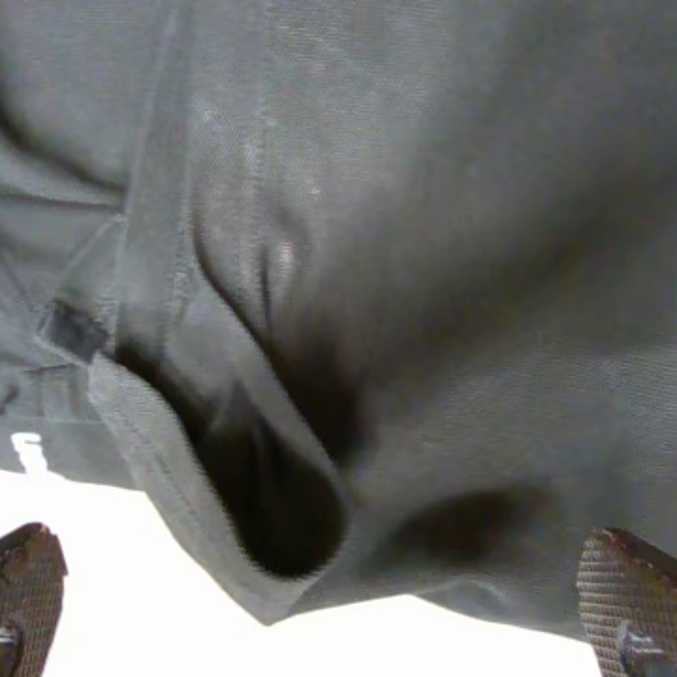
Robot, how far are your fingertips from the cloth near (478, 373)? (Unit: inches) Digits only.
3.8

